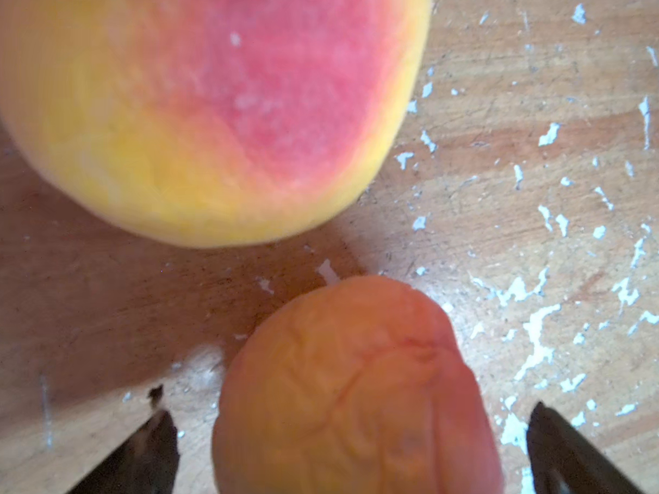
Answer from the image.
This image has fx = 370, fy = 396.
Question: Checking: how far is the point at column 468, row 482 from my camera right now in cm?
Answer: 7.6 cm

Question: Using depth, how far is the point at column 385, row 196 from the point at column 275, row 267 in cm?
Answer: 4.4 cm

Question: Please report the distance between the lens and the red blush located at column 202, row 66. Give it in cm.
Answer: 4.2 cm

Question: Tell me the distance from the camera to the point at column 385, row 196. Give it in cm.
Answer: 12.7 cm

